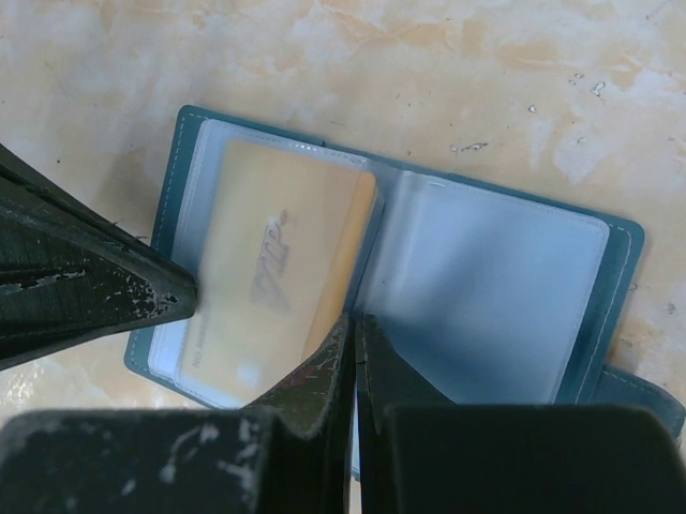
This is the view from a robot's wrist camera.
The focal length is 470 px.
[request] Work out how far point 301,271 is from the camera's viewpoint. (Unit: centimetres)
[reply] Roughly 15.2 cm.
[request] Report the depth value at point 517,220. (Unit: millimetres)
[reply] About 135 mm.
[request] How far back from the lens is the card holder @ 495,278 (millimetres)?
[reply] About 136 mm.
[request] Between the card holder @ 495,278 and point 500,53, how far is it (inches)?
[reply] Roughly 2.8 in.
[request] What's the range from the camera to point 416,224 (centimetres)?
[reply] Somewhere near 14.7 cm.
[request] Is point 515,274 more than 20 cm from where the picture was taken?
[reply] no
